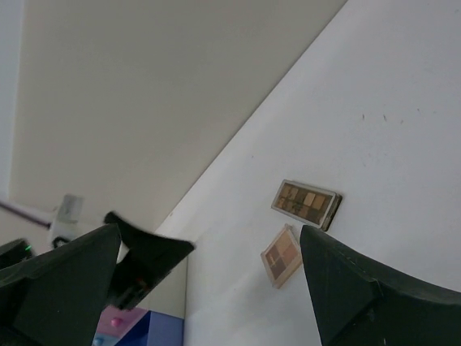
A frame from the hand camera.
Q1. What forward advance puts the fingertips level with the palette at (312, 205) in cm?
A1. 19.1

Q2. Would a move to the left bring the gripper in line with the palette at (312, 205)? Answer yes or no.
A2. No.

